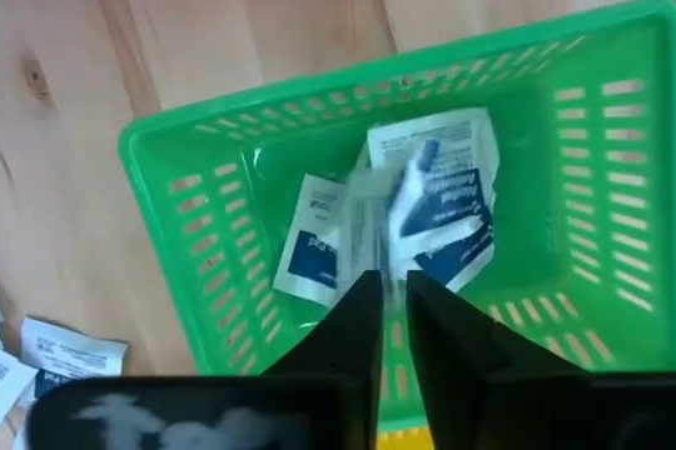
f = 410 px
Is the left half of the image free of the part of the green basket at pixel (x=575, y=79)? yes
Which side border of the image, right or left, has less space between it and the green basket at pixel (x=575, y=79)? right
